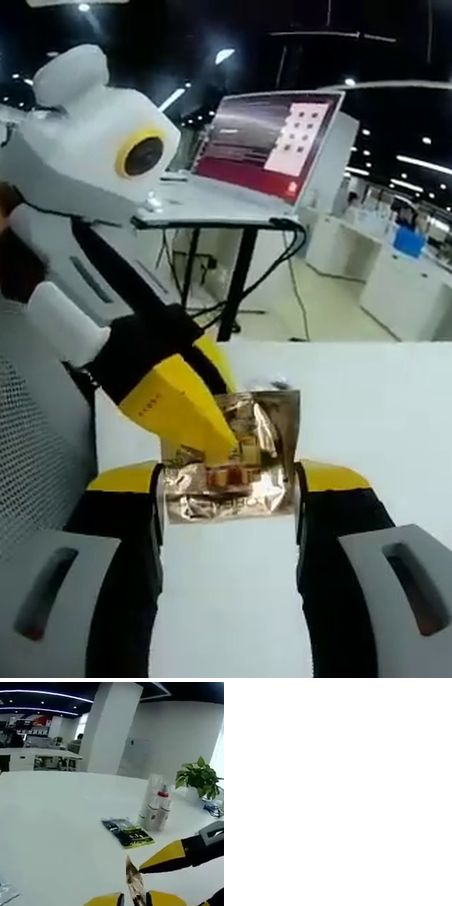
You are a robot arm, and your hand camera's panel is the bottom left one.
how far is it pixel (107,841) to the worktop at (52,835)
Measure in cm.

Best guess: 14.2 cm.

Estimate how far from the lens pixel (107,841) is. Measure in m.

Somewhere near 0.388 m.

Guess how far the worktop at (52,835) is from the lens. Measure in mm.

Looks like 361 mm.

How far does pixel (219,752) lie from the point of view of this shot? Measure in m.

It's 2.037 m away.

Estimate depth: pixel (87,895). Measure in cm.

21.7 cm, roughly.

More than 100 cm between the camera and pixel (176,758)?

Yes

